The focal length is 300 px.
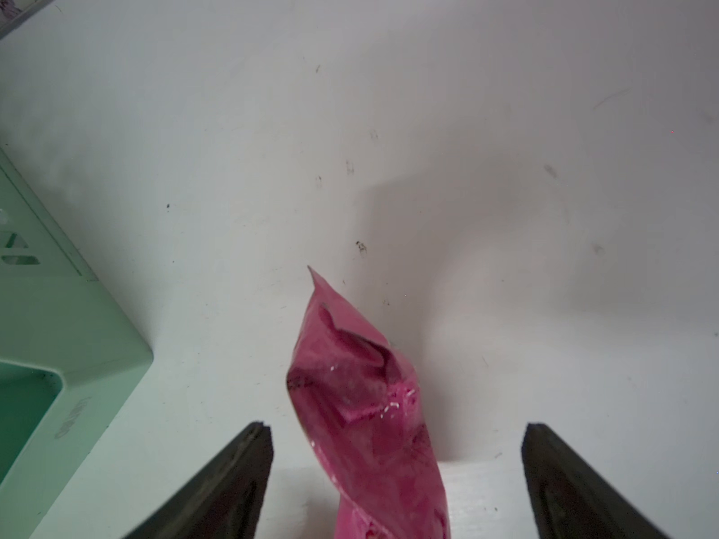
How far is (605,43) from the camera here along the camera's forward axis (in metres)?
0.119

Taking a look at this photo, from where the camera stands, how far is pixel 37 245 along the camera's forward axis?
0.199 metres

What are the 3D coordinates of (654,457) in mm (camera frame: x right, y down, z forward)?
(125, 74, 116)

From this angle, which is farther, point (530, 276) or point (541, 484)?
point (530, 276)

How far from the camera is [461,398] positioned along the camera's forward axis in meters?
0.140

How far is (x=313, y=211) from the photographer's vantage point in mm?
164

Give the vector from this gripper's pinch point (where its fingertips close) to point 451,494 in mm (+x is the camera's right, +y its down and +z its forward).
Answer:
(35, 51, 47)

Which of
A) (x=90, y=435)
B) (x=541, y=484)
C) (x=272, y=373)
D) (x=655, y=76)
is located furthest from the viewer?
(x=90, y=435)

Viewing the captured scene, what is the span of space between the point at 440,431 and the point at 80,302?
0.698ft

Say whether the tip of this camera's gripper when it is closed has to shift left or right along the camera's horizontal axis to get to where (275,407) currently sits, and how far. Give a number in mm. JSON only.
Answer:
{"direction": "left", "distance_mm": 55}

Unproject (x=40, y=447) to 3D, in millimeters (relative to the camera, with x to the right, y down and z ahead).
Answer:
(-169, 89, 179)

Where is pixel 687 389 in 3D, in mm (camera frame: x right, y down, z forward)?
(136, 46, 112)

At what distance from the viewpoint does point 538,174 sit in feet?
0.420

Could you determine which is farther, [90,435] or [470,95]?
[90,435]

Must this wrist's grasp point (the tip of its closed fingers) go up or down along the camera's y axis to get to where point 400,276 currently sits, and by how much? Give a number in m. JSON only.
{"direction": "up", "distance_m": 0.047}

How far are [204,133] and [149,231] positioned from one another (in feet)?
0.220

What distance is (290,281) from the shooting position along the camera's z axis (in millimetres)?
169

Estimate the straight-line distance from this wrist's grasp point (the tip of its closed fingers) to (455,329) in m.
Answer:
0.064

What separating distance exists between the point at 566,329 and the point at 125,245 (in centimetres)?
25.6

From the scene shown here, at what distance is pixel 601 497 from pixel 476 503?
97 millimetres

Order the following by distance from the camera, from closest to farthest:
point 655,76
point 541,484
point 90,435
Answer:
point 541,484 → point 655,76 → point 90,435

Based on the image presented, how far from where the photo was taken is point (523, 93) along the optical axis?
12.9cm

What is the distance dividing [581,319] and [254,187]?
17.6 centimetres

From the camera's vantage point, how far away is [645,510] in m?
0.116

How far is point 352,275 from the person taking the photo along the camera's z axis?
158mm
